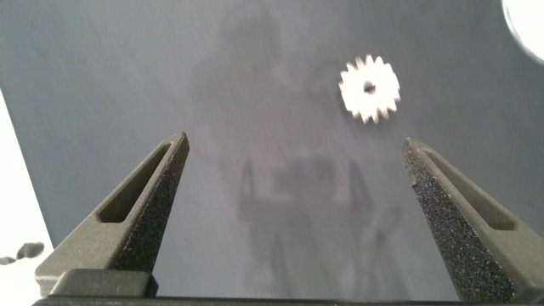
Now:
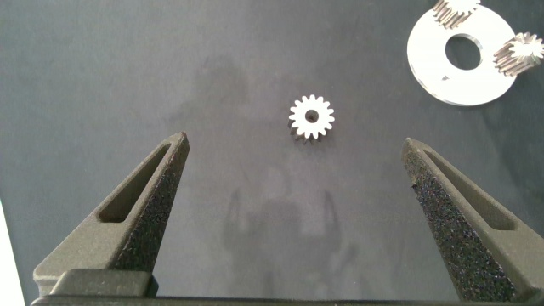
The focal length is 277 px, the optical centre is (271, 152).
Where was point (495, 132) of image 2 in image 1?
out of view
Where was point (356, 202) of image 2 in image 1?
hidden
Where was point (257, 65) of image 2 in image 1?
[297, 19]
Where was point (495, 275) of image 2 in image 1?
on the gripper
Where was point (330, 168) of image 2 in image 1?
[386, 148]
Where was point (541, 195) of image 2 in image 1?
out of view
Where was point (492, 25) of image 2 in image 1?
out of view
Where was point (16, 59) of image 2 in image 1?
[27, 22]
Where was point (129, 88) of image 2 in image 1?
[148, 53]
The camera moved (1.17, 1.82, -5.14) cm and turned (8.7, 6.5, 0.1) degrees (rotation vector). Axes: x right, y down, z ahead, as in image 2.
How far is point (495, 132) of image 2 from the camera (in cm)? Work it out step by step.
Match in image 1: out of view, so can't triangulate
Depth by eye ≈ 33.9 cm
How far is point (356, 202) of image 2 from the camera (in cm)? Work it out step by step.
Match in image 1: hidden, so can't triangulate
Depth by eye ≈ 32.3 cm
